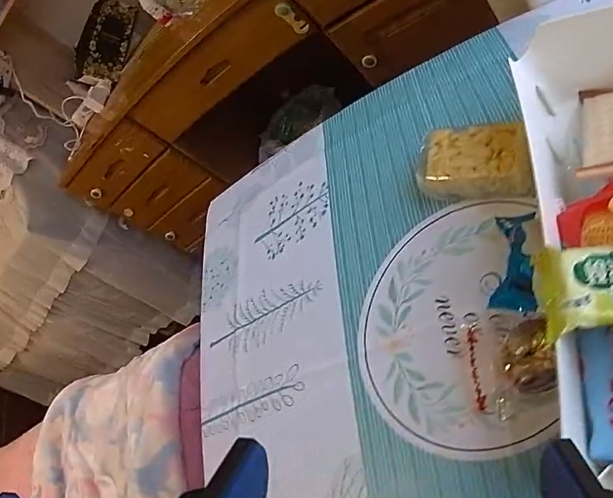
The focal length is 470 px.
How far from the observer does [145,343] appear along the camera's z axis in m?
1.818

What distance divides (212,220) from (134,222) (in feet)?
2.963

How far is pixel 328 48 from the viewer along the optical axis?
1.045m

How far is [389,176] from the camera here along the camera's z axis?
0.448m

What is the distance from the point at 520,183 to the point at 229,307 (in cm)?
34.0

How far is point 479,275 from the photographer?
1.110 feet

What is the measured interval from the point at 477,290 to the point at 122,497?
777 mm

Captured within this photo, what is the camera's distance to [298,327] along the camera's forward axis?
441 mm

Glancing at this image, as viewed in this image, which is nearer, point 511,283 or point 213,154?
point 511,283

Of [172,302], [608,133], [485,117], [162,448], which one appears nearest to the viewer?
[608,133]

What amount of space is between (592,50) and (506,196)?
5.68 inches

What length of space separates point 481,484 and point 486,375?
0.254 feet

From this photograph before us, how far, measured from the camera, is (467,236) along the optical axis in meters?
0.360

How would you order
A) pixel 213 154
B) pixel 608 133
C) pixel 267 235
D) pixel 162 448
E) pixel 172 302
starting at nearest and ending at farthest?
pixel 608 133
pixel 267 235
pixel 162 448
pixel 213 154
pixel 172 302

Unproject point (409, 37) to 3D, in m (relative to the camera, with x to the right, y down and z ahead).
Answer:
(0.207, -0.485, 0.968)

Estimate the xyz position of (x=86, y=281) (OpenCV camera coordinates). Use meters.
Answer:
(-0.756, 0.084, 1.469)

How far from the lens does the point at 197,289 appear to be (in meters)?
1.681

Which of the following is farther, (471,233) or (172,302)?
(172,302)

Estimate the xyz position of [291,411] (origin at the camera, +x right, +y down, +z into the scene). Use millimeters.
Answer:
(-17, 145, 405)

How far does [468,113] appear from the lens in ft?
1.372

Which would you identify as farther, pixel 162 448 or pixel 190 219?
pixel 190 219

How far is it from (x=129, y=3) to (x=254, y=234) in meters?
1.267

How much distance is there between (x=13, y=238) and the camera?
1315mm
